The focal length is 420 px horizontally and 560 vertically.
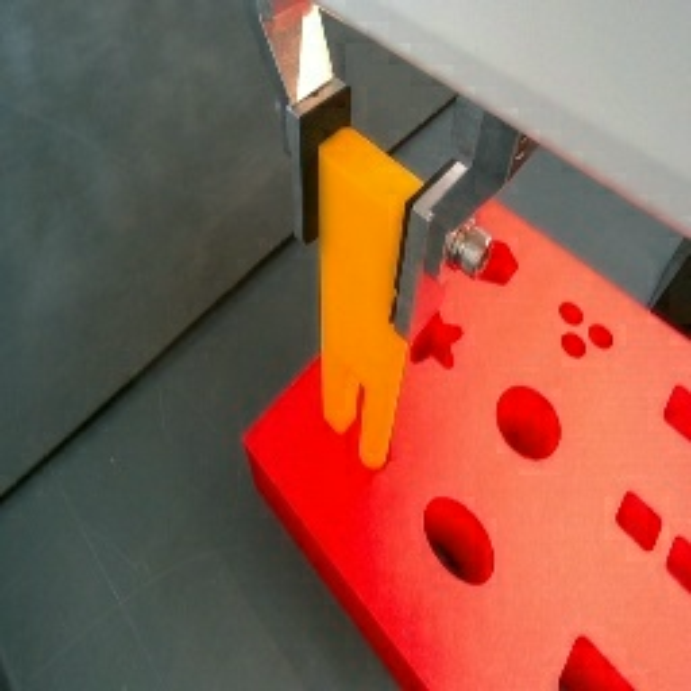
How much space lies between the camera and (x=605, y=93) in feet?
0.20

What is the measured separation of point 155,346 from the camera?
313 mm

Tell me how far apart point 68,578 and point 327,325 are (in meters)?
0.20

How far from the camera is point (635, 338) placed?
0.877 feet

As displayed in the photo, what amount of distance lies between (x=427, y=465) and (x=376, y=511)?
0.03 meters

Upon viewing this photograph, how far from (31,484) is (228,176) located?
0.699ft

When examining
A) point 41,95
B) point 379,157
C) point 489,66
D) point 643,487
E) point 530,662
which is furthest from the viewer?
point 41,95

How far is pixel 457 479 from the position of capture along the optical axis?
0.22m

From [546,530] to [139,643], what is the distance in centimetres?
22.3

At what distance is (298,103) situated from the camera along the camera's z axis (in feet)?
0.41

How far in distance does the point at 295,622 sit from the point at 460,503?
10.5 cm

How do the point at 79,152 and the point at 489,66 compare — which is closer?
the point at 489,66

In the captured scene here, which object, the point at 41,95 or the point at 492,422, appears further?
the point at 41,95

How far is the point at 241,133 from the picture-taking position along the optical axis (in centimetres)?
34.1

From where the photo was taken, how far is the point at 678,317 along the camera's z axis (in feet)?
0.99

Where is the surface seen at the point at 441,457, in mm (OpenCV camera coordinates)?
(56, 44, 230)

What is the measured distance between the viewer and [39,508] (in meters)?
0.27

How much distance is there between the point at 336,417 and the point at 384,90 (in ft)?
1.00

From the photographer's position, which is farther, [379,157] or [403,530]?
[403,530]

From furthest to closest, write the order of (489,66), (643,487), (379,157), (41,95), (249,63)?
(249,63) > (41,95) > (643,487) > (379,157) > (489,66)

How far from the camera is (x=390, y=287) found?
13.8 cm

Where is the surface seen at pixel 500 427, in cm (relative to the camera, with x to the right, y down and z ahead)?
(10.3, 3.8, 26.6)

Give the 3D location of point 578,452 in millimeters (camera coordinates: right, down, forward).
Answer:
(133, 43, 232)
